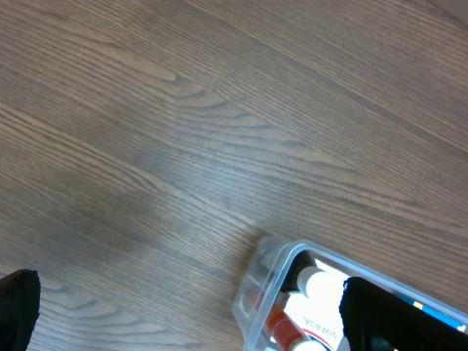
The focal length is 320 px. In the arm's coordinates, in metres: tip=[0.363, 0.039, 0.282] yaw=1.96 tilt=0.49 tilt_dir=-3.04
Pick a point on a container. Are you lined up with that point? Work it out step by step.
Container: at (273, 272)
Going straight down, the gripper lands at: (153, 208)
Error right in the image ≈ 0.115 m
Error up in the image ≈ -0.056 m
Image right, in the arm's axes = (cos(yaw), sin(yaw)) = (cos(1.96), sin(1.96)) = (-0.379, 0.925)
Image up, in the arm's axes = (-sin(yaw), cos(yaw)) = (-0.925, -0.379)
Move = error right · image right + error up · image up = 0.115 · (-0.379, 0.925) + (-0.056) · (-0.925, -0.379) = (0.008, 0.128) m
Goal = tip + move = (0.363, 0.039) + (0.008, 0.128) = (0.371, 0.167) m
Distance to move = √(0.008² + 0.128²) = 0.128 m
Lined up (within 0.02 m)? 0.128 ≥ 0.02, so no
